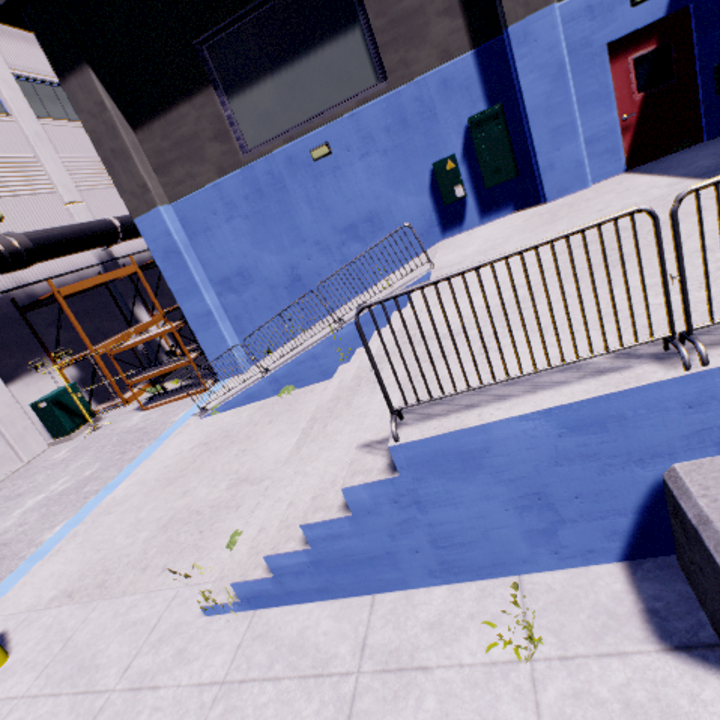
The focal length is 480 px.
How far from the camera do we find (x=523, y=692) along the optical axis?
112 inches

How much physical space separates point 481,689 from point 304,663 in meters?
1.45

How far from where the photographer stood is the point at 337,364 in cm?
1053

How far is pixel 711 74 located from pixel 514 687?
12.2 m

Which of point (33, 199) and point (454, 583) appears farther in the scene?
point (33, 199)

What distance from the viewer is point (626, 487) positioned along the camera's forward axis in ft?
10.7

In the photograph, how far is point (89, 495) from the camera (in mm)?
9801

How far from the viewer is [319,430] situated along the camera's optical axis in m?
6.97

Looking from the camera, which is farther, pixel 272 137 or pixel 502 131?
pixel 272 137

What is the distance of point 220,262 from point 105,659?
36.4 feet

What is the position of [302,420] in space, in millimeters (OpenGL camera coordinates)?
(-1084, -1171, -8998)

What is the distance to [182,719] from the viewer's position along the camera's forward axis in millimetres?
3549

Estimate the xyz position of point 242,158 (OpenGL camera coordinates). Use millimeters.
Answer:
(-3011, 5069, -12815)

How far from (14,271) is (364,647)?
1734 cm

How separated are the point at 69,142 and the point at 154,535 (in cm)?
2122

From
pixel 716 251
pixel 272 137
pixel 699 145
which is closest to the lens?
pixel 716 251

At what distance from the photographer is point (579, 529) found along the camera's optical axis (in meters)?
3.46

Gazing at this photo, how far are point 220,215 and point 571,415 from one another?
12.3 metres

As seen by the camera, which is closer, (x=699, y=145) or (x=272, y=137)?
(x=699, y=145)

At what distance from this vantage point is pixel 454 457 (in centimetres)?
343

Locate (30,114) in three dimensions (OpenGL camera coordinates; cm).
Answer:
(-1302, 956, -1978)

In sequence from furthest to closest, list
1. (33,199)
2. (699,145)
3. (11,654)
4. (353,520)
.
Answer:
1. (33,199)
2. (699,145)
3. (11,654)
4. (353,520)

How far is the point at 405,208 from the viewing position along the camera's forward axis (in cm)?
1253
